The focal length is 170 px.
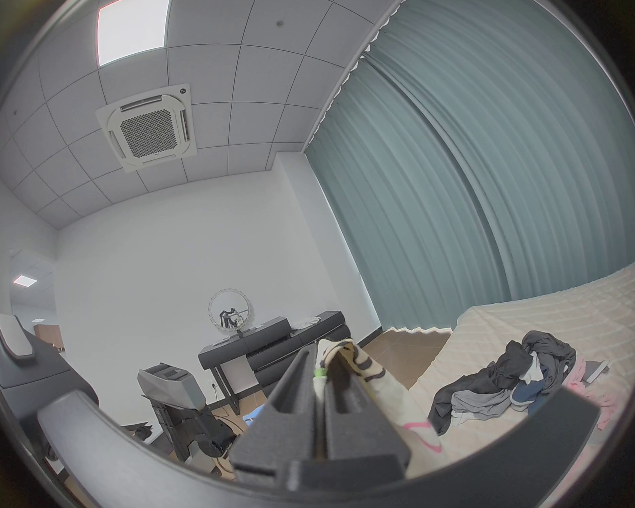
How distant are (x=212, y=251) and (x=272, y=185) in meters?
1.368

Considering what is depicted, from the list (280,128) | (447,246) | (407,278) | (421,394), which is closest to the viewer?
(421,394)

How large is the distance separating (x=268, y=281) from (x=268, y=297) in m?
0.201

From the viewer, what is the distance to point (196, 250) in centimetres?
189.4

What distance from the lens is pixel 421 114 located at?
103.6 centimetres

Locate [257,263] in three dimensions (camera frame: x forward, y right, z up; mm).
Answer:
(2169, -774, -117)

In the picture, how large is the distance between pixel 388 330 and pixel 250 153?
3097 millimetres

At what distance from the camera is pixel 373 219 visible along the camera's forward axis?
186.1 centimetres

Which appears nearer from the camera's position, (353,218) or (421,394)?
(421,394)

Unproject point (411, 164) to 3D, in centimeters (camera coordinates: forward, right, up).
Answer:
(129.3, 80.6, 76.8)

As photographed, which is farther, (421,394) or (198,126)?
(198,126)

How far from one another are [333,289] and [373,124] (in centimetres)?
186.7

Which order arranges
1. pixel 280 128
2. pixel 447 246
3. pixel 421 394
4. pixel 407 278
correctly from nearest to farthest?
1. pixel 421 394
2. pixel 447 246
3. pixel 407 278
4. pixel 280 128

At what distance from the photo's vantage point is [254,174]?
100.04 inches

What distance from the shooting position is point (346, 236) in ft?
7.596

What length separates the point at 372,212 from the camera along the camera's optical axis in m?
1.848

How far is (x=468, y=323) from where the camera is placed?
810 mm

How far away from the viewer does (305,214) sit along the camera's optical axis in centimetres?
221.7

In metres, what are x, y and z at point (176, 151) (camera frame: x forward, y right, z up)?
(1.478, -1.620, 1.181)

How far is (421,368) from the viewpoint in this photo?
1153mm

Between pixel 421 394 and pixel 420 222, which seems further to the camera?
pixel 420 222

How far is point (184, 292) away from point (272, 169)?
7.159 feet

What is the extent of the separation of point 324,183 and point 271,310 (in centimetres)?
184.8
